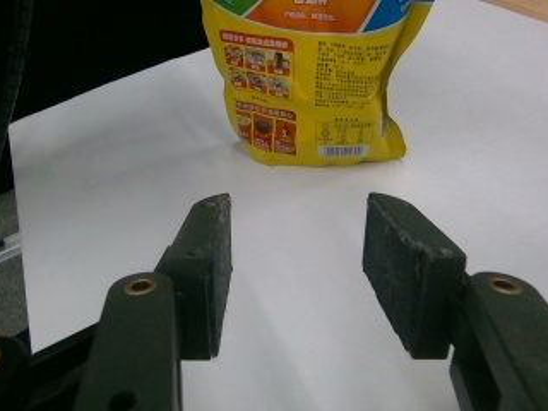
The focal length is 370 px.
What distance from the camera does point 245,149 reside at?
299 mm

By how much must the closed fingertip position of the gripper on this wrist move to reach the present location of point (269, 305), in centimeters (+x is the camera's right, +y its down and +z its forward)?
(-1.0, 5.0, 9.7)

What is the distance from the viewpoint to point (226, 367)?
191 mm

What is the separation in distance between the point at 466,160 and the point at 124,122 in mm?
292

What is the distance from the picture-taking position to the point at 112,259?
247mm

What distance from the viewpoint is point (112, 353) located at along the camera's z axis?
0.054 meters

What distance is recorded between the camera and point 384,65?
0.675 feet

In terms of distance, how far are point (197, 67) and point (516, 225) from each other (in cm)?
32.3

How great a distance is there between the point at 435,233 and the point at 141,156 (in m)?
0.278

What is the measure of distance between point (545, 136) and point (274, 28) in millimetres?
207

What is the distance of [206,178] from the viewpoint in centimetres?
28.4

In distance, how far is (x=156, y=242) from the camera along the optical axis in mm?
251

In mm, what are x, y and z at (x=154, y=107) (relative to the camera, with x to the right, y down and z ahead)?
(-115, -95, 357)

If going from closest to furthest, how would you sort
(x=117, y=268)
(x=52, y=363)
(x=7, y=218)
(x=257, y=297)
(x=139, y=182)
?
(x=52, y=363)
(x=257, y=297)
(x=117, y=268)
(x=139, y=182)
(x=7, y=218)

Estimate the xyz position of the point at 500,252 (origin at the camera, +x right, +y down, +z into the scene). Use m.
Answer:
(0.128, 0.027, 0.211)

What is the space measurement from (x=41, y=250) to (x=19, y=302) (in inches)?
37.00

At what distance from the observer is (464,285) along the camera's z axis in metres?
0.073

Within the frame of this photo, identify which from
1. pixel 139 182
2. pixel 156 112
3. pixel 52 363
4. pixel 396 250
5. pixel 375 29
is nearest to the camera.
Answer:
pixel 52 363

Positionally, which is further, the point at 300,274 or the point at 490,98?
the point at 490,98

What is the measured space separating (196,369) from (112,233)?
120mm

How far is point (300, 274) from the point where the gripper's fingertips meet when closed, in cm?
11.3

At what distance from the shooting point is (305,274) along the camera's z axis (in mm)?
219

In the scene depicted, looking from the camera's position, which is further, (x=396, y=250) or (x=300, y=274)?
(x=300, y=274)

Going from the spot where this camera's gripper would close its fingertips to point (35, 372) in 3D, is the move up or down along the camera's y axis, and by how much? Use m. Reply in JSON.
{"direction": "down", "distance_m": 0.021}

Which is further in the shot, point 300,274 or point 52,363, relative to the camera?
point 300,274

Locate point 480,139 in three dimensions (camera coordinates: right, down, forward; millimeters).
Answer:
(150, -48, 271)

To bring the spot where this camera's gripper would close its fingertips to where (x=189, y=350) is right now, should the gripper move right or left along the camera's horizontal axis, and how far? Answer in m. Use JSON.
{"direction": "left", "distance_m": 0.025}
